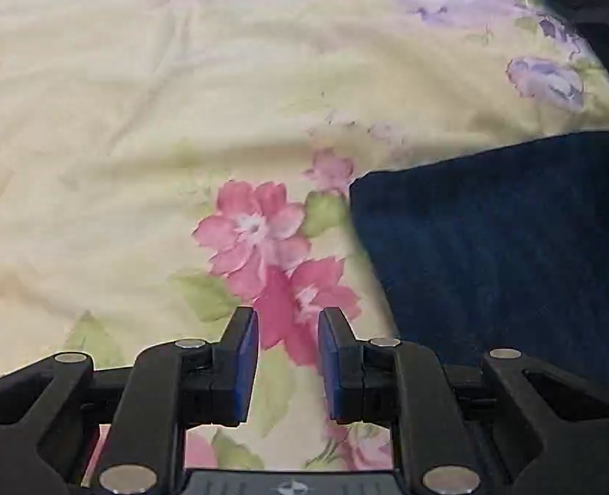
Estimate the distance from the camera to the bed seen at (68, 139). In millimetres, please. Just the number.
356

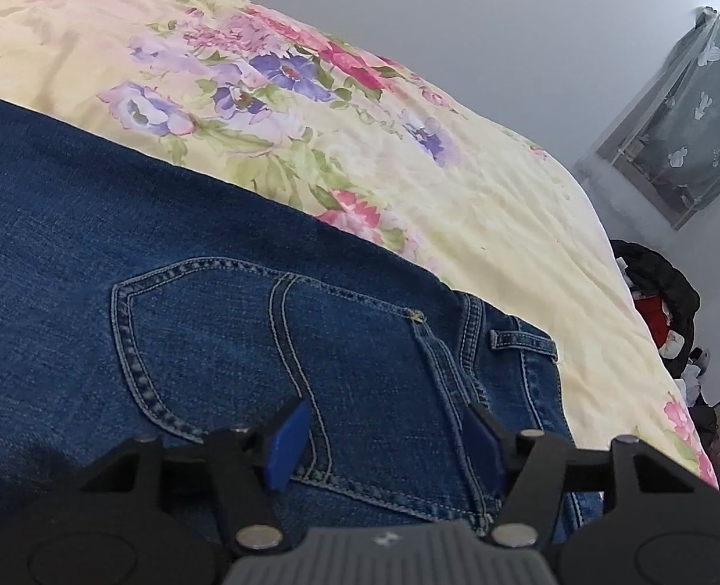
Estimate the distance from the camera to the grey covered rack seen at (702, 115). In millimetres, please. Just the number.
1520

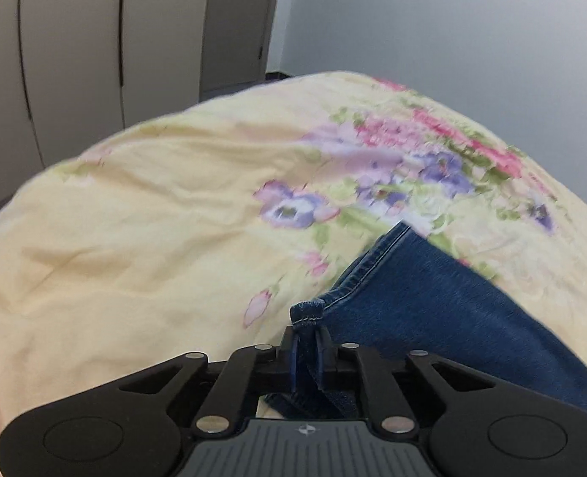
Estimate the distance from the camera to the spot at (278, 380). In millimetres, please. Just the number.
93

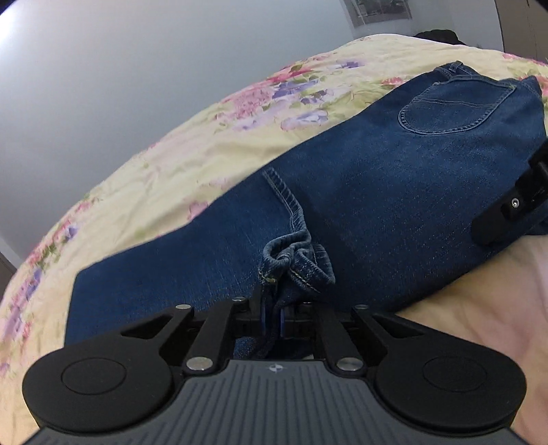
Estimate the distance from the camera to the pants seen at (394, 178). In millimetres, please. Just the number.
189

